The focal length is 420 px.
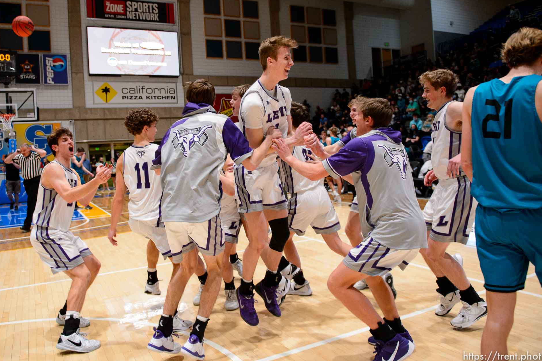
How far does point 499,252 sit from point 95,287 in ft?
15.4

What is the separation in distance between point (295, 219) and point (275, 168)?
69 centimetres

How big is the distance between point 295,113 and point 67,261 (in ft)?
8.58

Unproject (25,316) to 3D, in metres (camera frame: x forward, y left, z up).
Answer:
(4.42, 2.55, -1.41)

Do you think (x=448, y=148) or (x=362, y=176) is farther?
(x=448, y=148)

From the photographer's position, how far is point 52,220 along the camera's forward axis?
3.83 meters

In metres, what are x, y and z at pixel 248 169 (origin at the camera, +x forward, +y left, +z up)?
(3.31, 0.18, 0.08)

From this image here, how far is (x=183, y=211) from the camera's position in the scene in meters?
2.96

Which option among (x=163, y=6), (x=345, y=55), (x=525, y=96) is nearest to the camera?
(x=525, y=96)

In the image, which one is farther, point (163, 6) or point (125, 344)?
point (163, 6)

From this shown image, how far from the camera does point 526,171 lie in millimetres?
2047

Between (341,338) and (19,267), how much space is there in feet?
18.0

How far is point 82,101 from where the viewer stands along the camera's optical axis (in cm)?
1855

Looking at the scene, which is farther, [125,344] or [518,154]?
[125,344]

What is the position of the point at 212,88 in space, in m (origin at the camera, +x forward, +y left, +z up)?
(3.36, 0.46, 0.73)

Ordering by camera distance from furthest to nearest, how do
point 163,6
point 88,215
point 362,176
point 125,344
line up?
1. point 163,6
2. point 88,215
3. point 125,344
4. point 362,176

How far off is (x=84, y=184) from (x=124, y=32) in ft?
56.4

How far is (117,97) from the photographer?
62.5ft

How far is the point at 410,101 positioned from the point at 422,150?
4197mm

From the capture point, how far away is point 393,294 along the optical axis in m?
4.27

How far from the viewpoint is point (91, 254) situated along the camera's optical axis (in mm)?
4029

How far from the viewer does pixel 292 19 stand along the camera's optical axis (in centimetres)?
2245

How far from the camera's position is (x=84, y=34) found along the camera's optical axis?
18.4 meters
